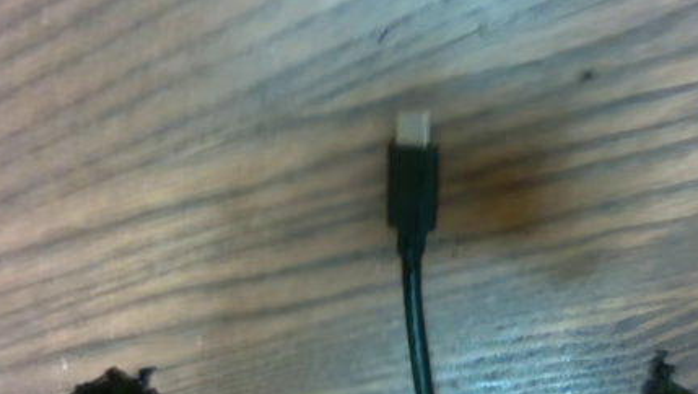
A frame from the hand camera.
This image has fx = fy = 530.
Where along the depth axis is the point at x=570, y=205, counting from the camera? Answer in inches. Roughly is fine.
About 5 in.

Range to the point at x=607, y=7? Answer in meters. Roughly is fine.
0.11 m from the camera.

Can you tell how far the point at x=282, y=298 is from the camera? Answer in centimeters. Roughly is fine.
About 14 cm.

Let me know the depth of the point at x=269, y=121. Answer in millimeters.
Around 130 mm.

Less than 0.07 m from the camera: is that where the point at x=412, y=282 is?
No

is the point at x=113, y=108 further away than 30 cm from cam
No

